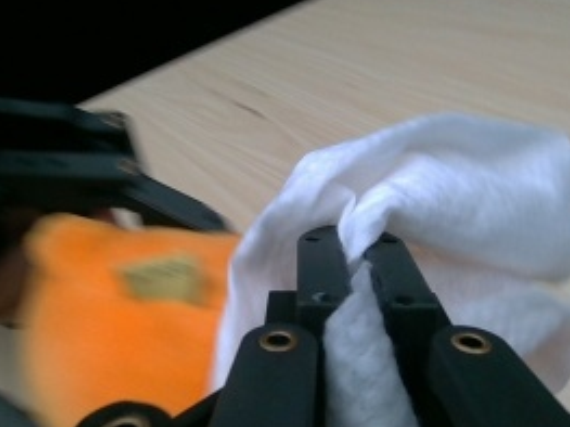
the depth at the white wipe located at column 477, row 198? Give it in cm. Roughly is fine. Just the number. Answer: 11
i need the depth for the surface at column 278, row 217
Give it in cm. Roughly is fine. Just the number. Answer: 10
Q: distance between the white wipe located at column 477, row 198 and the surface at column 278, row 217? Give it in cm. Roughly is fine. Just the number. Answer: 5
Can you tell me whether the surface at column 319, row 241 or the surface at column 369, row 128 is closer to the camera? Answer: surface at column 319, row 241
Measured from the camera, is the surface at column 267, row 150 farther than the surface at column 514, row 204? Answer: Yes.
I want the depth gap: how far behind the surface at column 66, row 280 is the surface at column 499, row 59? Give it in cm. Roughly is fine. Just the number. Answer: 29
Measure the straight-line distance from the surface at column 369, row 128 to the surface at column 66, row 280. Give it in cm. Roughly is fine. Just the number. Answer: 28
